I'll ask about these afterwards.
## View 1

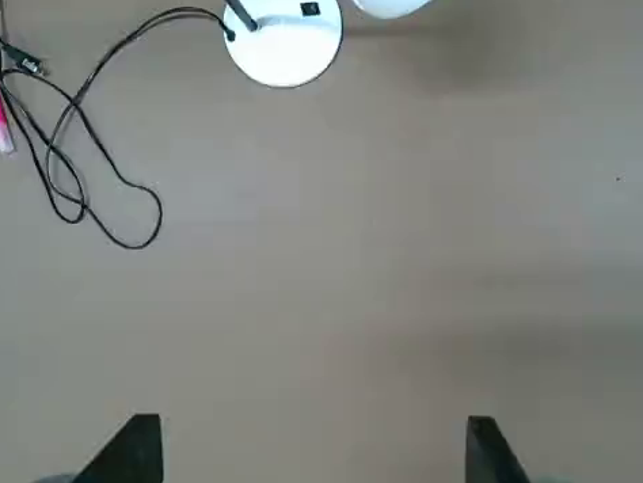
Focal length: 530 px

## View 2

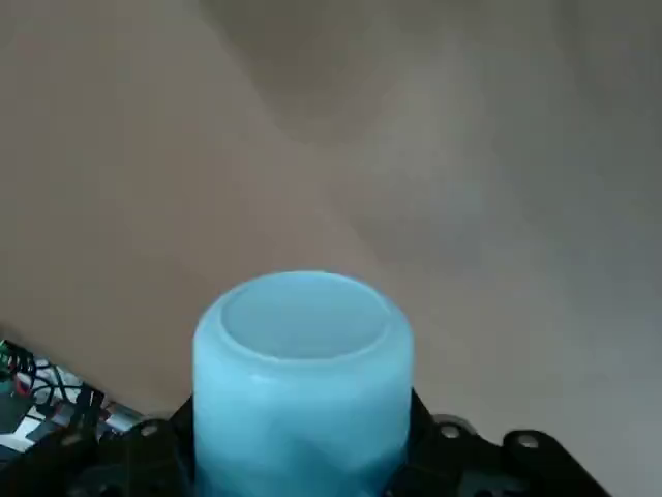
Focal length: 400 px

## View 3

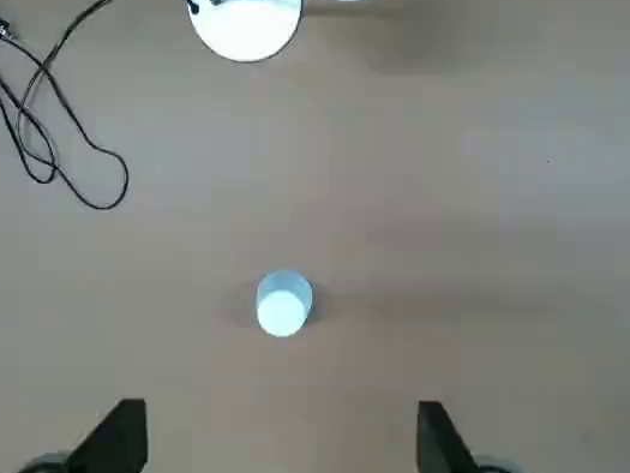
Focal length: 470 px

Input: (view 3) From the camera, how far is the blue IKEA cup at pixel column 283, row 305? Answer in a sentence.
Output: Along the camera's viewing axis, the blue IKEA cup at pixel column 283, row 305 is 54.8 centimetres out.
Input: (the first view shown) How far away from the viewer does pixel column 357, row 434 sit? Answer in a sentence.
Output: From the lens, pixel column 357, row 434 is about 64.7 centimetres away.
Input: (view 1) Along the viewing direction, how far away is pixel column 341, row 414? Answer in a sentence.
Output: From where the picture was taken, pixel column 341, row 414 is about 64.8 centimetres away.
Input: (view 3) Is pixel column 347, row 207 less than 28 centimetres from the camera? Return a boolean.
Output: False
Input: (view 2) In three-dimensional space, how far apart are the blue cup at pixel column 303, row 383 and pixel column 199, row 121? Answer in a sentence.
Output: The real-world distance between the blue cup at pixel column 303, row 383 and pixel column 199, row 121 is approximately 18.8 centimetres.
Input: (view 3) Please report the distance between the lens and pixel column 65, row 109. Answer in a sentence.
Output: From the look of it, pixel column 65, row 109 is 60.6 centimetres from the camera.
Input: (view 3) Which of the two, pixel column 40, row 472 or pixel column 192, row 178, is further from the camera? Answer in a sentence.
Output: In terms of distance to the camera, between pixel column 40, row 472 and pixel column 192, row 178 the larger belongs to pixel column 192, row 178.
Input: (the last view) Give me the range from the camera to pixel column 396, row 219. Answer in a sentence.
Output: The camera is separated from pixel column 396, row 219 by 62.6 centimetres.
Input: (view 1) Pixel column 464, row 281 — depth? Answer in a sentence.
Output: The camera is separated from pixel column 464, row 281 by 63.3 centimetres.
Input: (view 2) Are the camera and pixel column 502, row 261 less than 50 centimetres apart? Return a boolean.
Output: True
